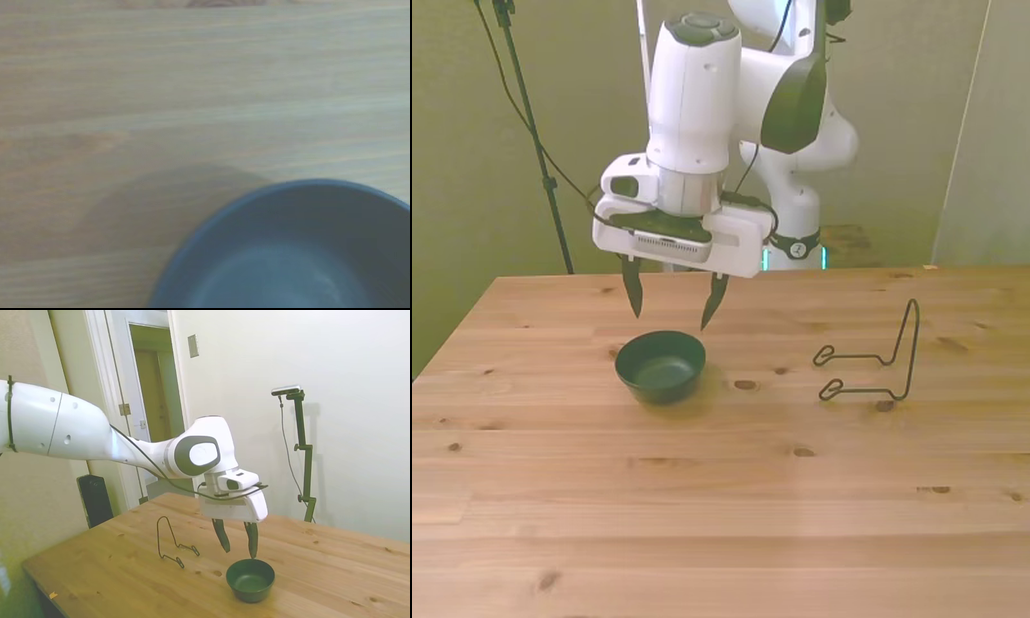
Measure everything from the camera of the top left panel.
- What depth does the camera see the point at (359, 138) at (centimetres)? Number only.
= 25.2
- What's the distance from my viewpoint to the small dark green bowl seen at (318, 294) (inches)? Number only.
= 9.3
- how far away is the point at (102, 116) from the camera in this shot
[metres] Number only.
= 0.228
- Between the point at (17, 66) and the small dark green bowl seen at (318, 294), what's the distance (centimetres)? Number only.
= 14.9
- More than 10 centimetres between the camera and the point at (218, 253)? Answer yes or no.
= yes
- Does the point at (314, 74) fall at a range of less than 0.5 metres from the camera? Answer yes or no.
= yes
